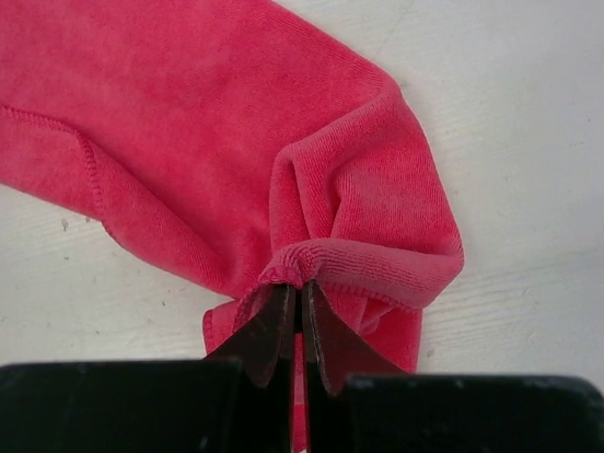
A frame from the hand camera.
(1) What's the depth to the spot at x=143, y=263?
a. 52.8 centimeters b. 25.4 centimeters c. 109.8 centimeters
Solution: b. 25.4 centimeters
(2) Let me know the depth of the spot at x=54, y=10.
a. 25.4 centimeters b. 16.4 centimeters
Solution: a. 25.4 centimeters
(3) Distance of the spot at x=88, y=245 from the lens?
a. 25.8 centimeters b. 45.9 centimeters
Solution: a. 25.8 centimeters
